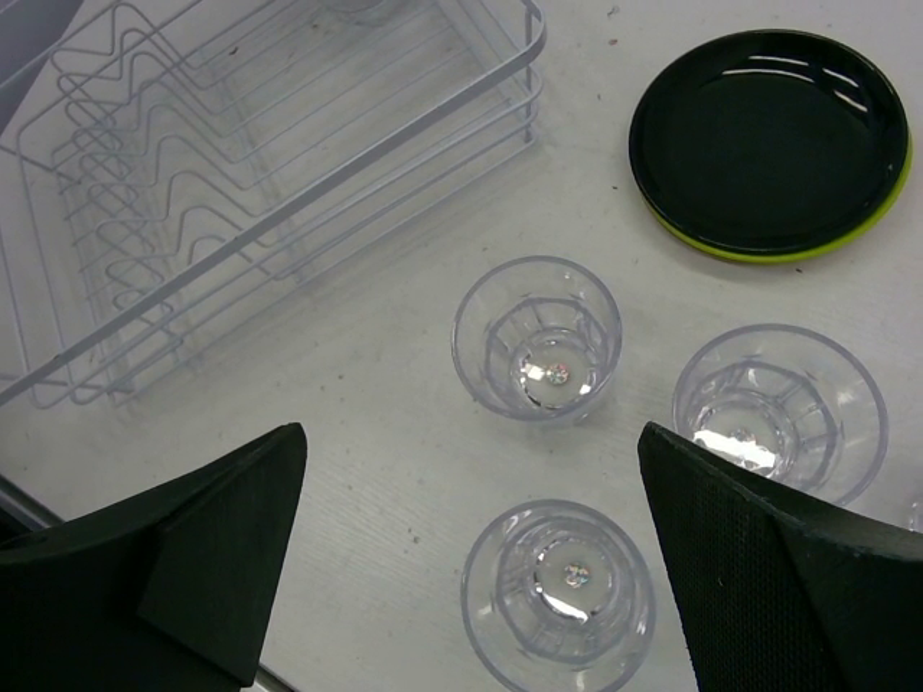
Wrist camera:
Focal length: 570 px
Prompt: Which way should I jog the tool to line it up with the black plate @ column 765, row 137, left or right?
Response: right

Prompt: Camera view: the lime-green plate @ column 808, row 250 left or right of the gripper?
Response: right

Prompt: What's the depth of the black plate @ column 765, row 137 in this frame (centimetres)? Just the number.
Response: 33.7

